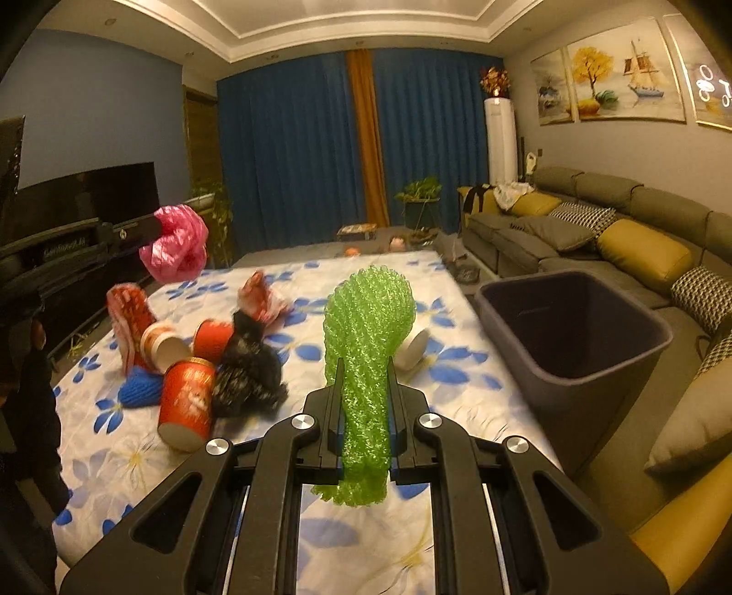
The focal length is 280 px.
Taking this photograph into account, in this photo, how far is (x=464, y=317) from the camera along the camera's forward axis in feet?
1.302

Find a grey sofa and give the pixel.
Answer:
(608, 194)

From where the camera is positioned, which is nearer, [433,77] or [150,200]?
[150,200]

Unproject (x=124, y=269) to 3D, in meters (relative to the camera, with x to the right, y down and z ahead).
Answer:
(-1.525, -0.192, 1.318)

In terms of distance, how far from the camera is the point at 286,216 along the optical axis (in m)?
3.227

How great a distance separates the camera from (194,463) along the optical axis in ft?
0.177

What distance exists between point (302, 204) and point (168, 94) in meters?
2.052

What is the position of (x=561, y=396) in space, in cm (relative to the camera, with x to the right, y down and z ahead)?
(16.9, 8.2, 18.9)

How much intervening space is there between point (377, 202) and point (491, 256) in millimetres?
1590

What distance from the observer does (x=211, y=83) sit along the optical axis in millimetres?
2264

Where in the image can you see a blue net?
(140,388)

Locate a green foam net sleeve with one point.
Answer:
(368,329)

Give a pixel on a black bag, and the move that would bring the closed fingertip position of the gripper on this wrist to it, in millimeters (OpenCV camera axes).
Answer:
[249, 365], offset (-119, 31, 140)

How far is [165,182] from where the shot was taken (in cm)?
182.7

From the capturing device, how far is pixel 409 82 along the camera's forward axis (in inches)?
98.93

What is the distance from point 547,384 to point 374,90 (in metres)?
3.409

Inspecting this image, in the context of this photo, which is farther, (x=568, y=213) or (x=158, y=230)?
(x=568, y=213)

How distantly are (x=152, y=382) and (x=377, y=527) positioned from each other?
0.308 metres

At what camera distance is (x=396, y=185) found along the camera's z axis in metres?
3.090

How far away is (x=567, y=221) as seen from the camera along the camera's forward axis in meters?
1.457

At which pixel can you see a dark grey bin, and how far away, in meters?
(576,329), 0.379 meters

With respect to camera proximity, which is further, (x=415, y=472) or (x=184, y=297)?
(x=184, y=297)
